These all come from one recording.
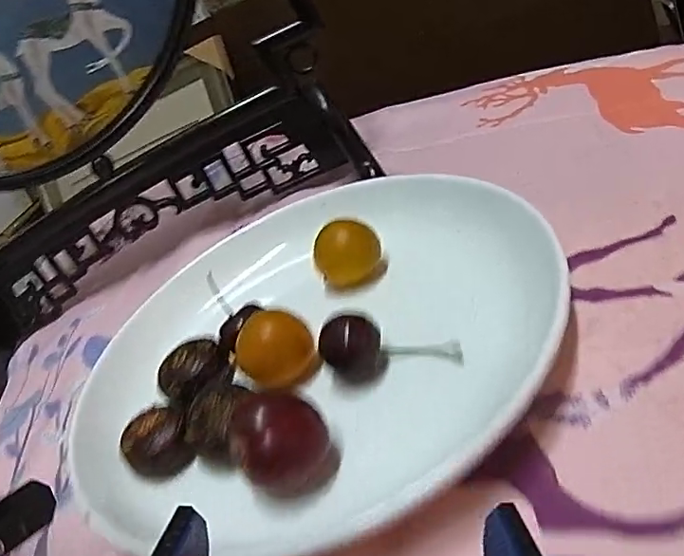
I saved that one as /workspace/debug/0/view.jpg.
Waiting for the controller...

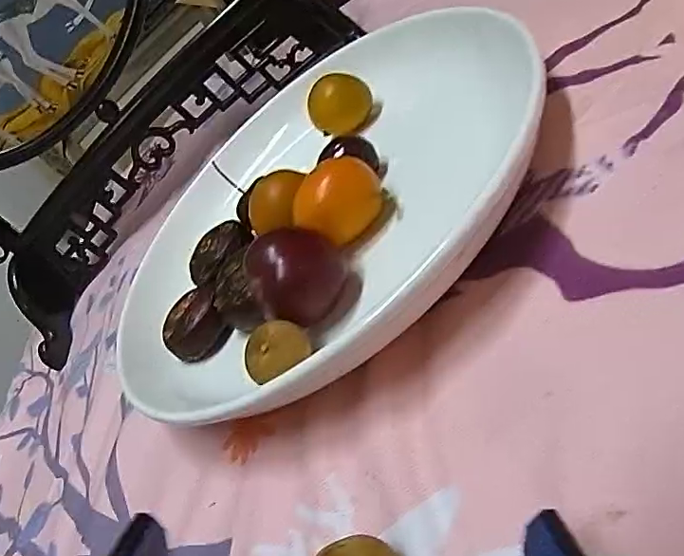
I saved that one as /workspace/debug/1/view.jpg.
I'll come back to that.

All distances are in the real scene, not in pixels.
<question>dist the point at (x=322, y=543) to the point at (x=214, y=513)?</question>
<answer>Around 0.064 meters</answer>
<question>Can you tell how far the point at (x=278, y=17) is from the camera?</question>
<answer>Around 0.441 meters</answer>
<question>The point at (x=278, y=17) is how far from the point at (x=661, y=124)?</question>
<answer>Around 0.340 meters</answer>
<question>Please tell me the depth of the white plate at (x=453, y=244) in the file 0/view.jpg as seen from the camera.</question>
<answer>Around 0.309 meters</answer>
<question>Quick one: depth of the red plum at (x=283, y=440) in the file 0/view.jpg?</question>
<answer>Around 0.207 meters</answer>
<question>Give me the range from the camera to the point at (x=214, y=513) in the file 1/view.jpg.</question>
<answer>Around 0.221 meters</answer>
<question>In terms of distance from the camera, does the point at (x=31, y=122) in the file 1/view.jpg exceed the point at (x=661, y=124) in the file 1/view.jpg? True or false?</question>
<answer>True</answer>
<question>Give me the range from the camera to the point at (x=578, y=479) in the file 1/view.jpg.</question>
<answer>Around 0.137 meters</answer>
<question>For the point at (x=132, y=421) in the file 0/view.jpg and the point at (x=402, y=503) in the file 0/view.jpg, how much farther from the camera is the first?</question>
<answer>Around 0.103 meters</answer>
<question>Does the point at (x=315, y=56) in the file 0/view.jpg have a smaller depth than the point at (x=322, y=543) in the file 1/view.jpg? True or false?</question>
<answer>False</answer>
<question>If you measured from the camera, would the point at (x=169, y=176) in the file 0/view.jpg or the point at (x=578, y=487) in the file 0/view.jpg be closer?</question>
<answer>The point at (x=578, y=487) in the file 0/view.jpg</answer>
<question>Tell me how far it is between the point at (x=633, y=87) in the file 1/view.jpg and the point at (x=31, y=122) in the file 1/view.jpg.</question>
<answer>Around 0.444 meters</answer>
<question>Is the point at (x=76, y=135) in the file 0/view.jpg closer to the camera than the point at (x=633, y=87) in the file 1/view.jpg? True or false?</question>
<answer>False</answer>
